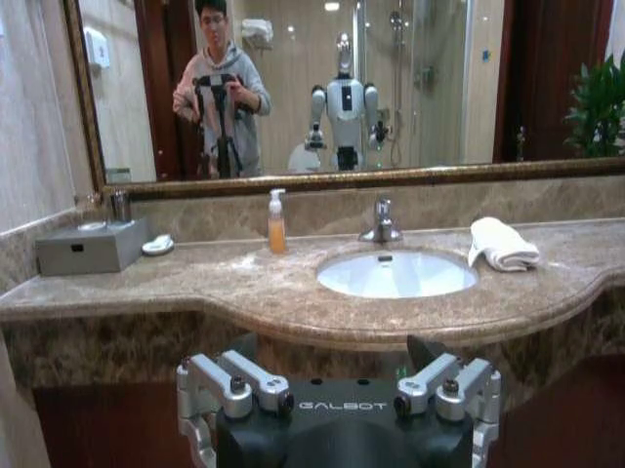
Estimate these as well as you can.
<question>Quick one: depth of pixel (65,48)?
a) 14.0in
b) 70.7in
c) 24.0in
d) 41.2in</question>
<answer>d</answer>
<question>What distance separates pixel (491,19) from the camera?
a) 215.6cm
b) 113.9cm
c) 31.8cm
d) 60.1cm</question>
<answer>a</answer>
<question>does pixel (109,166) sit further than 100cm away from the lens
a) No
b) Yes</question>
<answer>b</answer>
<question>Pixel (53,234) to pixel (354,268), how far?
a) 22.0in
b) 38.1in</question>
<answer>b</answer>
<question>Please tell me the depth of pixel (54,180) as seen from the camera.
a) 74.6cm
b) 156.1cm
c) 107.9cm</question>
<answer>c</answer>
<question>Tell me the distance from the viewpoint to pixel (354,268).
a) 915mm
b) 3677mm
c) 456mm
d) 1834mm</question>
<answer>a</answer>
